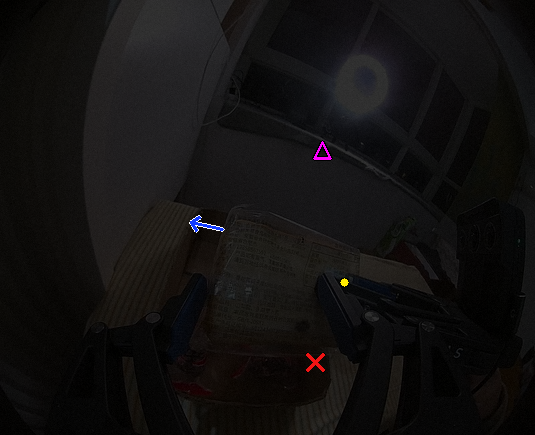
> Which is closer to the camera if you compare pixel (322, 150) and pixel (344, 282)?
pixel (344, 282)
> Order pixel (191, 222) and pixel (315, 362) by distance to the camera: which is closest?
pixel (315, 362)
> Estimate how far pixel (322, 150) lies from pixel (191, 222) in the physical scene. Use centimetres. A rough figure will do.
approximately 67cm
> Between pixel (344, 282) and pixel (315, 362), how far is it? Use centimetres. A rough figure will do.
approximately 13cm
